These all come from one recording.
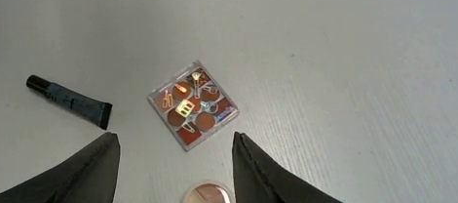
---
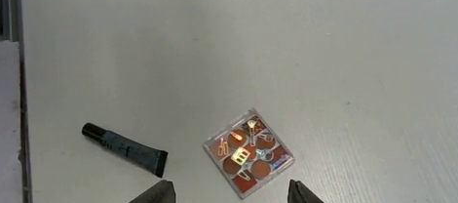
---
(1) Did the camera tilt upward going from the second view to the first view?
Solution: no
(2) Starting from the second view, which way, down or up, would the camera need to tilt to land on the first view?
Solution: down
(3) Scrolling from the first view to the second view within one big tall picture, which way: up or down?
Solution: up
